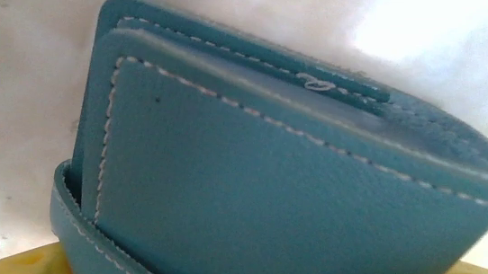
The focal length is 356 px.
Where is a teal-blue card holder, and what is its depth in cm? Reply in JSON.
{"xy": [289, 202], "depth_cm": 5.6}
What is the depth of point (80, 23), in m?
0.071
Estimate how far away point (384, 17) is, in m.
0.065
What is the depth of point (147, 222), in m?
0.067
